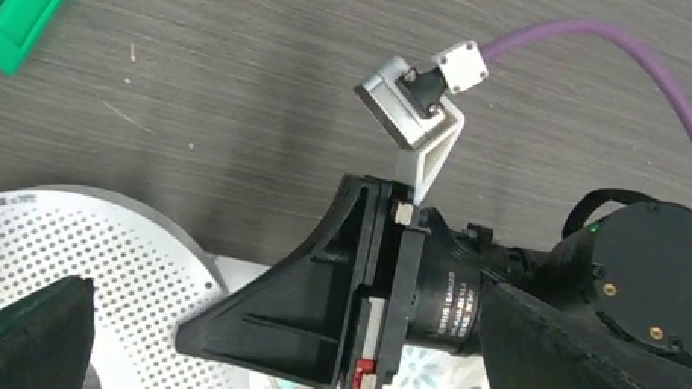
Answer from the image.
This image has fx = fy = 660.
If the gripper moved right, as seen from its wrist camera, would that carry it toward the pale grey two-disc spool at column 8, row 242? no
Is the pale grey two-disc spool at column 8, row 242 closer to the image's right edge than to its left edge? no
